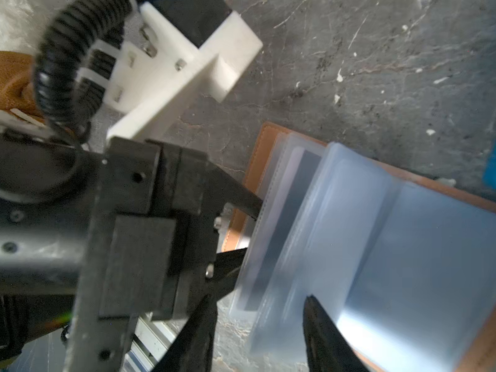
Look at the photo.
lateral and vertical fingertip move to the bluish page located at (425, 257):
9 centimetres to the right; 1 centimetre up.
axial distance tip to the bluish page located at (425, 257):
2 centimetres.
